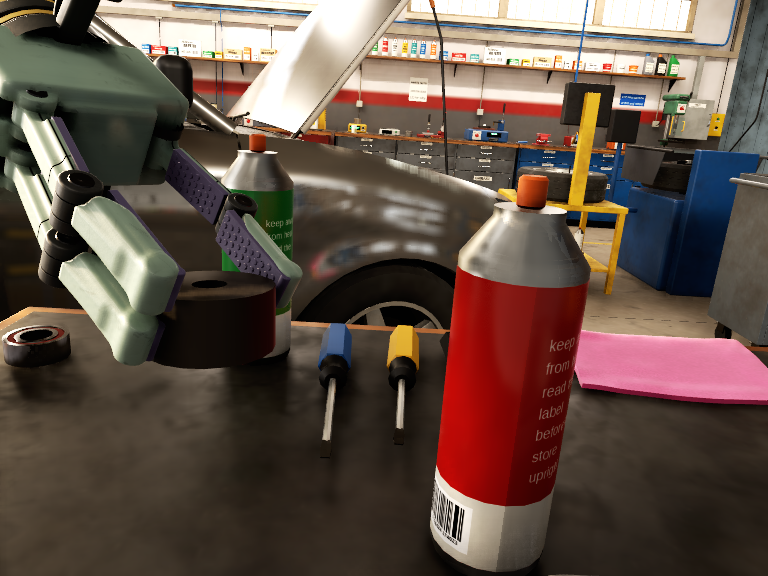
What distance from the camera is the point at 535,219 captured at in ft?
0.856

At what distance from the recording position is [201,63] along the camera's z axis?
22.033ft

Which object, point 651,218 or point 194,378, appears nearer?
point 194,378

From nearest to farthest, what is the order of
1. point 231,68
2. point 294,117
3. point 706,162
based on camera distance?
point 294,117
point 706,162
point 231,68

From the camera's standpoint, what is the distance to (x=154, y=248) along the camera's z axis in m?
0.197

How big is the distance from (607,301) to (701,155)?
3.727ft

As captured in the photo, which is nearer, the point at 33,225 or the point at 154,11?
the point at 33,225

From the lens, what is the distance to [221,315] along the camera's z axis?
212 millimetres

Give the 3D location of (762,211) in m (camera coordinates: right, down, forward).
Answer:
(1.851, -0.374, 2.847)

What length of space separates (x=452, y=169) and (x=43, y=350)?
624.3 centimetres

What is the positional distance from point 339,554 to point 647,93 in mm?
7690

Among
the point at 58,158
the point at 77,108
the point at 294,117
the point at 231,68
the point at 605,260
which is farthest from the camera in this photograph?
the point at 231,68

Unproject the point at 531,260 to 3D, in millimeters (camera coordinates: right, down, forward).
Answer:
(65, -12, 256)

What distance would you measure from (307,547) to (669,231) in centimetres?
429.0

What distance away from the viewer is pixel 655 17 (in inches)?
264.78

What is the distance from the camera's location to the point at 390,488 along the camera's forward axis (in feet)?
1.219

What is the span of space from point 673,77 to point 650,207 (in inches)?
128.34

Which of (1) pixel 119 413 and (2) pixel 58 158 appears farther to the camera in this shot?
(1) pixel 119 413

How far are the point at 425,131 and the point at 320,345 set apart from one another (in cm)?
669.3

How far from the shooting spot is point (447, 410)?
0.296 meters

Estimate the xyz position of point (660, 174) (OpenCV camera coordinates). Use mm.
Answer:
(1989, -816, 4187)

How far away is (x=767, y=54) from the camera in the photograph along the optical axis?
7063mm

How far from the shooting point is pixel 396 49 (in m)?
6.564
